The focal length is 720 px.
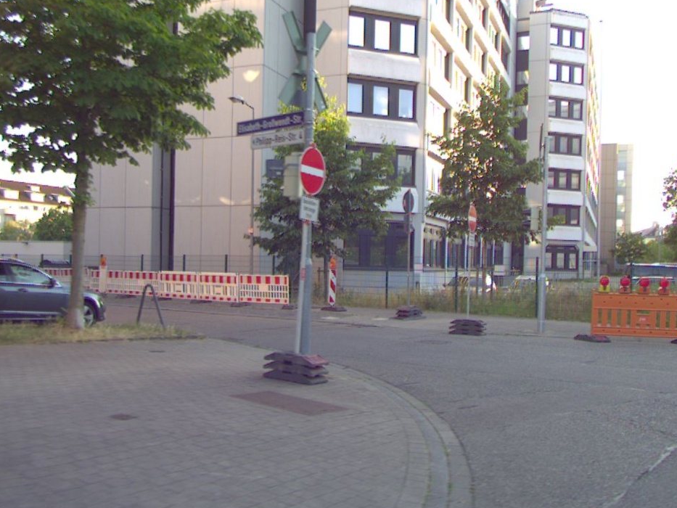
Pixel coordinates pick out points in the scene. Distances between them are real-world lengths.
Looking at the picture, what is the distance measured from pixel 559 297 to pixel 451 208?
457 centimetres

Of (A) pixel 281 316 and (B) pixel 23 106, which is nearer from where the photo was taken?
(B) pixel 23 106

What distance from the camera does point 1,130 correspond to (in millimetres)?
11442

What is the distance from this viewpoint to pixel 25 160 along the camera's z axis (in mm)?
13481

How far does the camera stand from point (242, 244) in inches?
1318

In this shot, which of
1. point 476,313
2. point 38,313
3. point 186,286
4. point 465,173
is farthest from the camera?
point 186,286

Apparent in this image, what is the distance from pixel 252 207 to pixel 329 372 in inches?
706

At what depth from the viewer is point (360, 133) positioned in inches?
1376

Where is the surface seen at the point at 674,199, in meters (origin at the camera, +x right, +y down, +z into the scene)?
(10.15, -1.56, 22.88)

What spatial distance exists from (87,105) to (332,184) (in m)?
17.0

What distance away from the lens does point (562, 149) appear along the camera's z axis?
67602 millimetres

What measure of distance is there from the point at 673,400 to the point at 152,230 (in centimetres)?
3009

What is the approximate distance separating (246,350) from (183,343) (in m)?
1.23

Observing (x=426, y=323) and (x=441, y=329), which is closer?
(x=441, y=329)

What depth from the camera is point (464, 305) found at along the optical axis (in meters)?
24.0

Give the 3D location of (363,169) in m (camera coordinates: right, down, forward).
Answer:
(0.95, -3.25, 29.04)

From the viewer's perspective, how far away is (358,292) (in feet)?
95.6

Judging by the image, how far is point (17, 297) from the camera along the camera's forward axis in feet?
45.3

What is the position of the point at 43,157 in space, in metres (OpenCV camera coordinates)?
(-5.50, -1.74, 13.04)

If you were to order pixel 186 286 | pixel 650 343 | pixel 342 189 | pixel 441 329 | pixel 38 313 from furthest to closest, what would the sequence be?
pixel 342 189
pixel 186 286
pixel 441 329
pixel 650 343
pixel 38 313

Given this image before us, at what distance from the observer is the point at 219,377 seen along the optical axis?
874 centimetres

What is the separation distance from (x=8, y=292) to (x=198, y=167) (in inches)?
839

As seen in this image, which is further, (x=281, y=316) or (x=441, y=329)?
(x=281, y=316)
